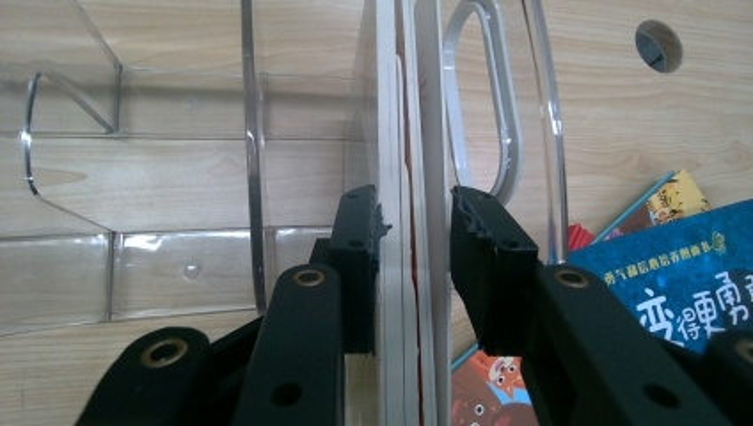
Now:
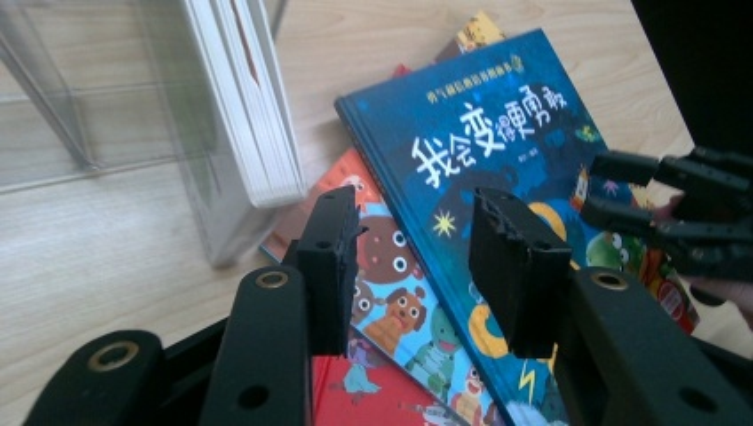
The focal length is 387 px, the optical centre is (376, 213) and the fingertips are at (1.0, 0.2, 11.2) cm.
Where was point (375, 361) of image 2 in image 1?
out of view
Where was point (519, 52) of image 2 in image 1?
[724, 228]
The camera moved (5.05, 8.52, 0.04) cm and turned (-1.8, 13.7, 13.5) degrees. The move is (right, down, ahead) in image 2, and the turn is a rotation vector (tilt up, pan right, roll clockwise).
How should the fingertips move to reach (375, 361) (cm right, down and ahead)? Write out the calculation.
In image 1: out of view, so can't triangulate
Depth ≈ 22.6 cm
Right of the camera = (x − centre x) × depth ÷ focal length = (375 − 376) × 22.6 ÷ 387 = -0.1 cm
Down from the camera = (y − centre y) × depth ÷ focal length = (361 − 213) × 22.6 ÷ 387 = 8.6 cm
Offset = (right, down, depth) − fingertips = (-0.1, 8.6, 22.6) − (1.0, 0.2, 11.2) = (-1.1, 8.4, 11.4) cm
Is that point where the fingertips would close? no
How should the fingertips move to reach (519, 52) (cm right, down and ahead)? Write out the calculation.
In image 1: (724, 228)
Lens distortion: small
Corrected for the turn = (724, 228) rotated by (1.8, -13.7, -13.5) degrees = (579, 155)
Parallax in y = 155 − 52 = 103 px
Pixels from centre = 155 − 213 = -58 px
Depth = (focal length × move down − pixels from centre × move ahead) ÷ parallax = (387 × 8.52 − (-58) × 0.04) ÷ 103 = (3297.24 − (-2.32)) ÷ 103 = 3299.56 ÷ 103 = 32.0 cm
Right of the camera = (x − centre x) × depth ÷ focal length = (519 − 376) × 32.0 ÷ 387 = 11.8 cm
Down from the camera = (y − centre y) × depth ÷ focal length = (52 − 213) × 32.0 ÷ 387 = -13.3 cm
Offset = (right, down, depth) − fingertips = (11.8, -13.3, 32.0) − (1.0, 0.2, 11.2) = (10.8, -13.5, 20.8) cm
Is that point where the fingertips would close? no
